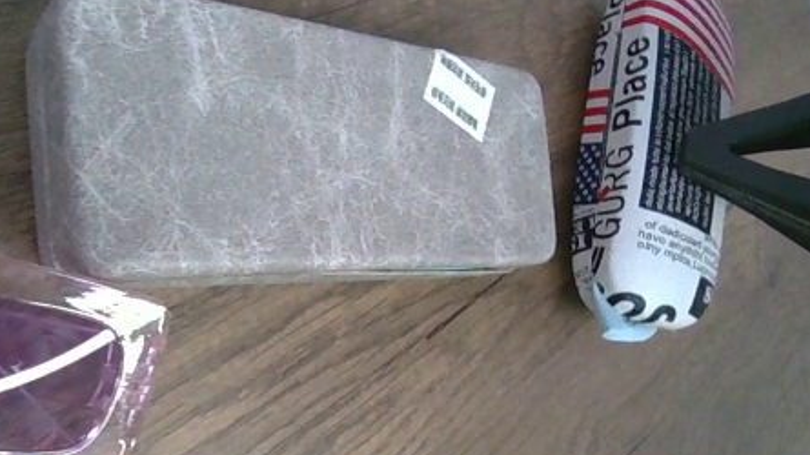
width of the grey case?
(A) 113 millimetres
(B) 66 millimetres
(B) 66 millimetres
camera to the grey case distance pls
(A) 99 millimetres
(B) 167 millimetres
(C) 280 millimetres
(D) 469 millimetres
(B) 167 millimetres
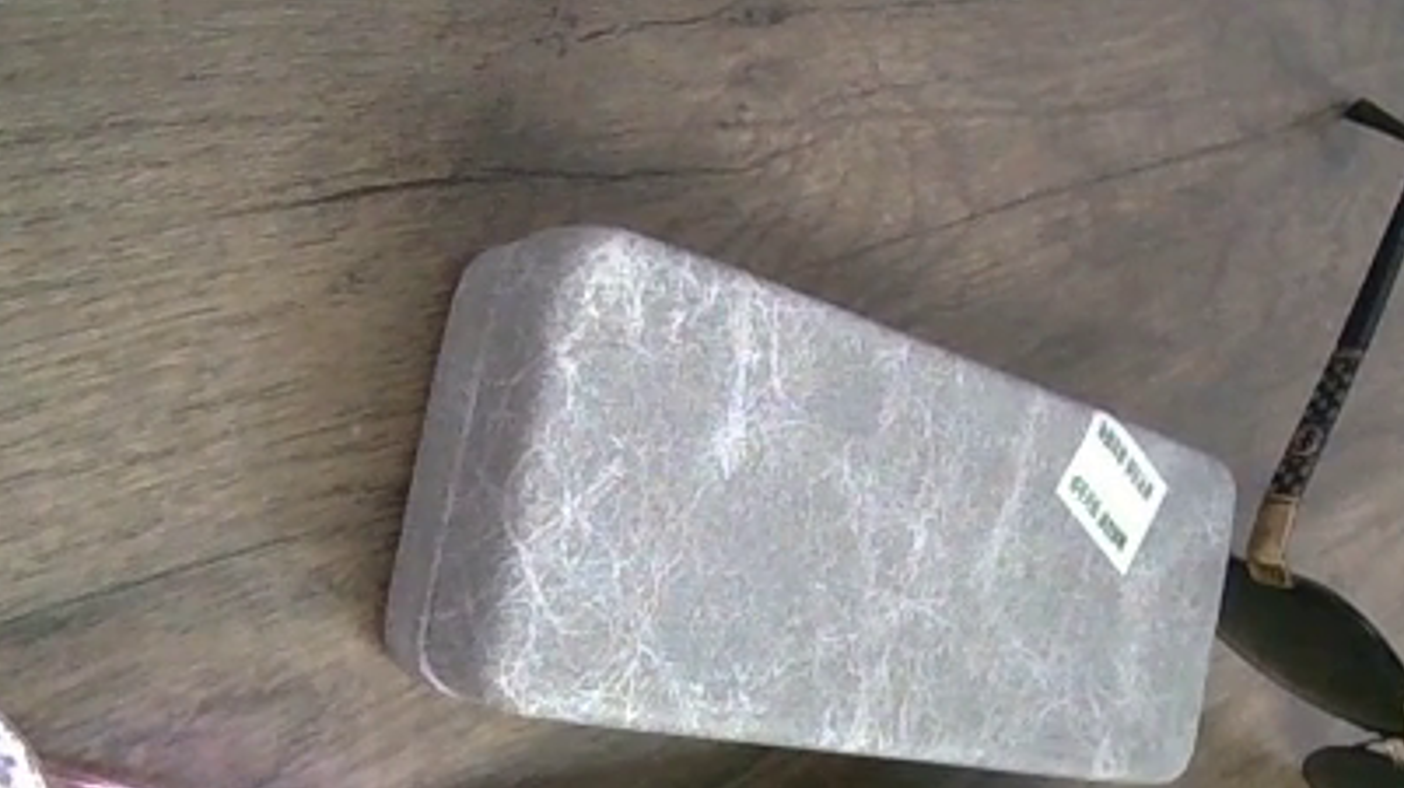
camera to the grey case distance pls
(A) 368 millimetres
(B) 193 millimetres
(B) 193 millimetres
